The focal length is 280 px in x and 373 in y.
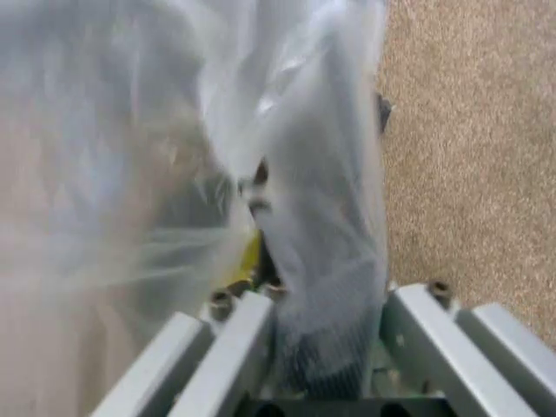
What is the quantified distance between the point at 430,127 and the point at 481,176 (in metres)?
0.07

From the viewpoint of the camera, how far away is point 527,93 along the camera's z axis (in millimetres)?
344

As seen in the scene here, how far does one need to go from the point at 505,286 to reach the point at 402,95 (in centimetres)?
20.3

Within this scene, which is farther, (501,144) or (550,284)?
(501,144)

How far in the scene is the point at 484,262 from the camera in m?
0.31

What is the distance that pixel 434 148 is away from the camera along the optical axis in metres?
0.34

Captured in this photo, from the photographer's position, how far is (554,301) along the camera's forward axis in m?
0.29

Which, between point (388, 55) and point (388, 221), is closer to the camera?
point (388, 221)

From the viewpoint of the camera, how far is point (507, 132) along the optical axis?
0.34 metres

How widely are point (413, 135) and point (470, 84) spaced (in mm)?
91

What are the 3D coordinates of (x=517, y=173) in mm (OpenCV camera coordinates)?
(284, -34, 326)

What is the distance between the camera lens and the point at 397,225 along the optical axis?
33.1 centimetres

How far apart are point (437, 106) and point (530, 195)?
0.418 ft

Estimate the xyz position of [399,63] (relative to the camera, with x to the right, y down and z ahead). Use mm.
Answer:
(165, -148, 373)

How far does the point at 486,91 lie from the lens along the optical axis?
0.35m

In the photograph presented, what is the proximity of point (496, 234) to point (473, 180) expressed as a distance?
0.05 metres

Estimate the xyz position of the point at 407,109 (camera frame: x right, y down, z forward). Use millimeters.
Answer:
(168, -98, 359)

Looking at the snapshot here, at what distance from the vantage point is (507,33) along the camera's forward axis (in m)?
0.36

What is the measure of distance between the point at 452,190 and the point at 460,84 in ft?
0.36

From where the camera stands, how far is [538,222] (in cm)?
31.3
